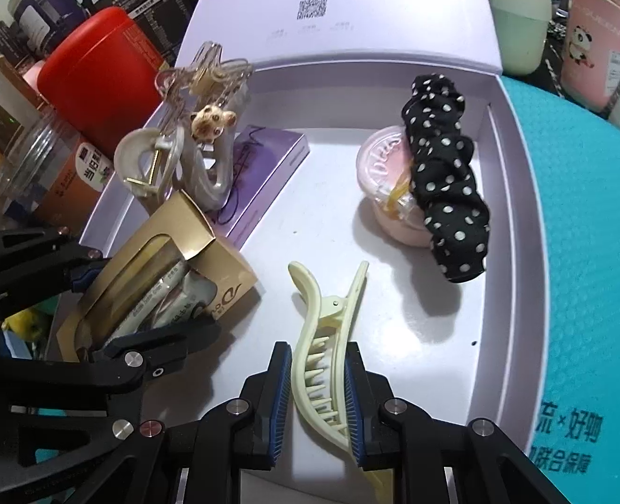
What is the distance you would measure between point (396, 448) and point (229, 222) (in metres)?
0.14

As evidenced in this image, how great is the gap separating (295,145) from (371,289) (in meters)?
0.10

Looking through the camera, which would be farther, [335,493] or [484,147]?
[484,147]

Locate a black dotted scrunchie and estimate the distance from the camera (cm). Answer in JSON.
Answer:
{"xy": [445, 178], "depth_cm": 9.4}

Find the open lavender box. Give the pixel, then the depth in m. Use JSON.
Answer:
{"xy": [508, 254], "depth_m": 0.101}

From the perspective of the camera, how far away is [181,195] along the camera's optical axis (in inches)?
4.42

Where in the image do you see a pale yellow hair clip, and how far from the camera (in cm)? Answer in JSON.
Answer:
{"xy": [327, 338], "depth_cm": 12.7}

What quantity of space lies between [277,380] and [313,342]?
0.122 ft

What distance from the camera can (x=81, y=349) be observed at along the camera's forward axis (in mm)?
95

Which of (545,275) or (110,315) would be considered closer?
(545,275)

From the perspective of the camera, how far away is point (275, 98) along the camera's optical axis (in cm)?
17.5

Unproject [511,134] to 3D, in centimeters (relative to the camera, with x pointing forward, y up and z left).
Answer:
(10.2, 5.6, -9.2)

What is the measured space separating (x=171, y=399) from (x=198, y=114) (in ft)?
0.50

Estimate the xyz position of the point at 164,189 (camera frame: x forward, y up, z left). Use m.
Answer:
(0.121, 0.030, 0.067)

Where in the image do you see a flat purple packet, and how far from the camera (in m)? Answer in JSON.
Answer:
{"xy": [270, 174], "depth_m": 0.164}

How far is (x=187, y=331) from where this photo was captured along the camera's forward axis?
0.361 feet

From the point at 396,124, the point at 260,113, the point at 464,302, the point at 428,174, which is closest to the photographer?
the point at 428,174

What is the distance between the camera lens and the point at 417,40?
12.1cm

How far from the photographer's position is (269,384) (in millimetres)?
88

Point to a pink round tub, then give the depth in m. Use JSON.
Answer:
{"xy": [383, 197], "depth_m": 0.123}

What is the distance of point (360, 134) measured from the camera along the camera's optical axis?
18.2 cm

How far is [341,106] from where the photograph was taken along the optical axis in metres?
0.17
